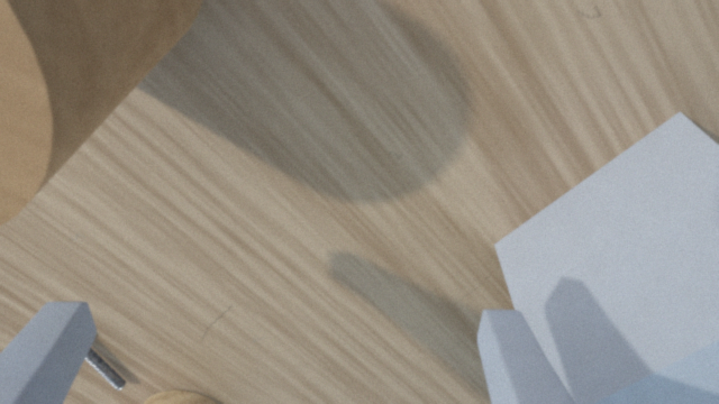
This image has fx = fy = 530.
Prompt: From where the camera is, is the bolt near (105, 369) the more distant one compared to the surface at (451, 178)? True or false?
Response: True

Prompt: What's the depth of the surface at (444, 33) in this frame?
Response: Roughly 12.3 centimeters

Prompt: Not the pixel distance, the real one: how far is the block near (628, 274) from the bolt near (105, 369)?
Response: Roughly 16.7 centimeters

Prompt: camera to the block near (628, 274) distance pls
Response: Roughly 11.7 centimeters

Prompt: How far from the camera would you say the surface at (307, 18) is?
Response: Roughly 12.1 centimeters

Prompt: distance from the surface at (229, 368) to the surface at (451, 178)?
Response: Roughly 10.7 centimeters

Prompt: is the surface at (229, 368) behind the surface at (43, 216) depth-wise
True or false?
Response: True

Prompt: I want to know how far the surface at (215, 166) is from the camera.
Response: Roughly 14.4 centimeters

